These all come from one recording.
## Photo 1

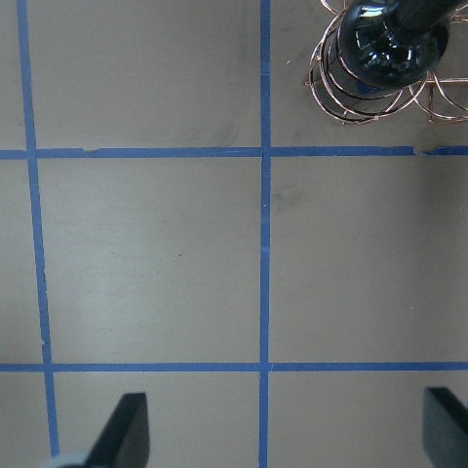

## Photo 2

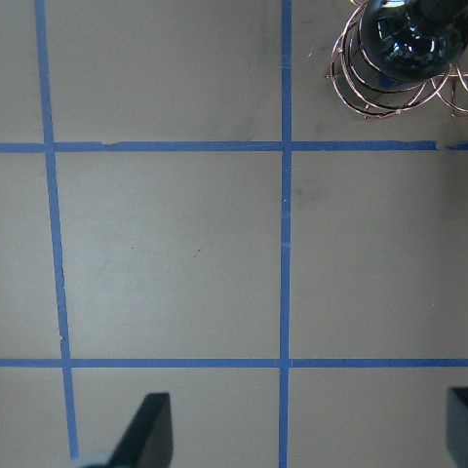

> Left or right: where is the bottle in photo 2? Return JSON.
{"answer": "right"}
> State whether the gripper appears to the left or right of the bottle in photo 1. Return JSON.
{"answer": "left"}
